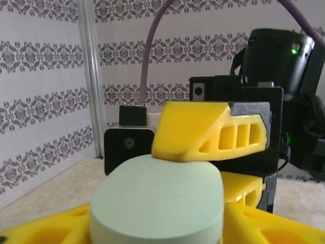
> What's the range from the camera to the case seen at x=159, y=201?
about 6.8 centimeters
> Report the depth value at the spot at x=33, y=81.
about 62.0 centimeters
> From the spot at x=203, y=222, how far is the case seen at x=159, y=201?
about 1.4 centimeters
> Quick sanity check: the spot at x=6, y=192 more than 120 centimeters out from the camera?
no
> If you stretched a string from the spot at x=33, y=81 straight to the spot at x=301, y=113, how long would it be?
about 61.7 centimeters
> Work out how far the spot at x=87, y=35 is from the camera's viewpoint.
about 76.9 centimeters
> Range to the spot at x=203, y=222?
about 6.1 centimeters
